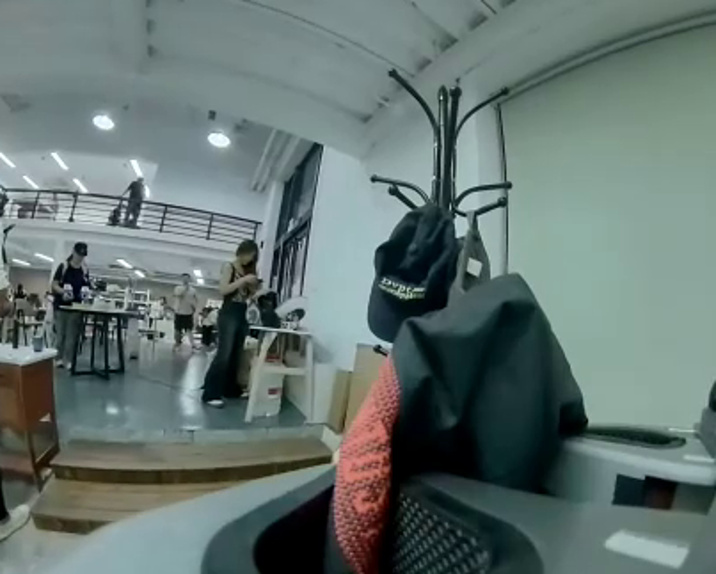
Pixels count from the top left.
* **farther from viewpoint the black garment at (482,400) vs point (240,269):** point (240,269)
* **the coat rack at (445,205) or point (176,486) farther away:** point (176,486)
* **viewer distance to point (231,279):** 2458 millimetres
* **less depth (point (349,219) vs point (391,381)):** point (391,381)
